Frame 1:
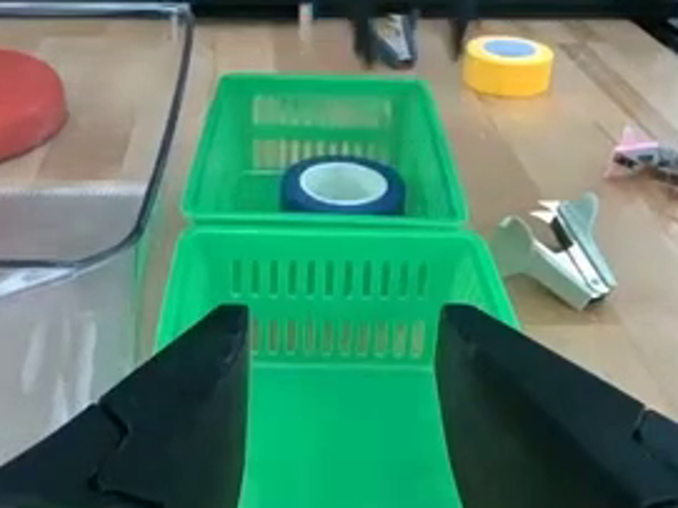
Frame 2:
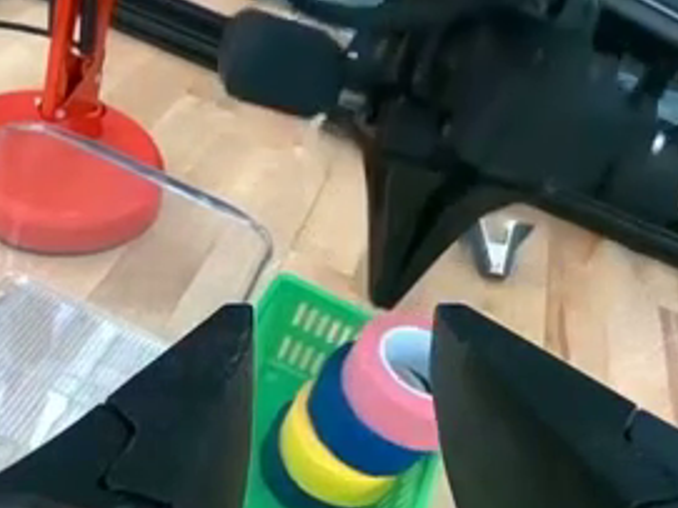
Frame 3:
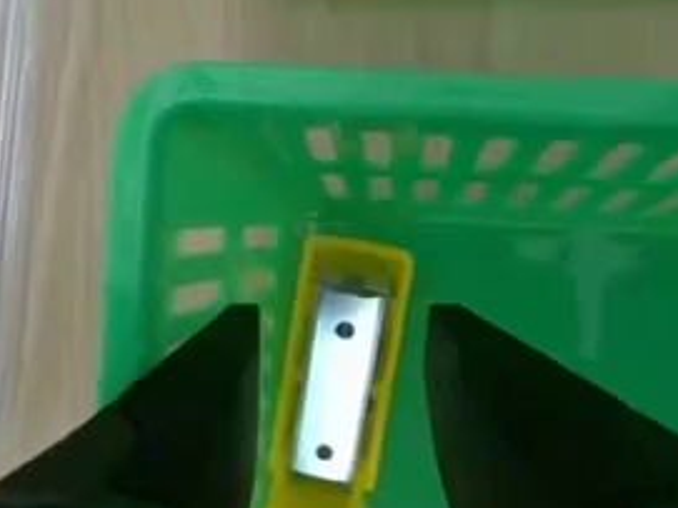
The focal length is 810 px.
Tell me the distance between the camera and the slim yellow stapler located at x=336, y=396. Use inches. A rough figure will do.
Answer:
5 in.
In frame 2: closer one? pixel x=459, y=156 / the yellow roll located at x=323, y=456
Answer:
Pixel x=459, y=156.
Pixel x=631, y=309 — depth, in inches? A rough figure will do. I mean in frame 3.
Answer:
6 in.
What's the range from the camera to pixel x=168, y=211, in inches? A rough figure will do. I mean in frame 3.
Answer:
4 in.
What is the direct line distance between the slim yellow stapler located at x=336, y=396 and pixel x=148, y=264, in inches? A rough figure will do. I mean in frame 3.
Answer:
2 in.
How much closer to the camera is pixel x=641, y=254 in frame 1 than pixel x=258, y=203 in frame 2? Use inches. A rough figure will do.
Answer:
7 in.
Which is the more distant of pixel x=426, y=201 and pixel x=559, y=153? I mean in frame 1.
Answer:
Pixel x=559, y=153.
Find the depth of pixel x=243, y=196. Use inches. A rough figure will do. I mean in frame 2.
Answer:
24 in.
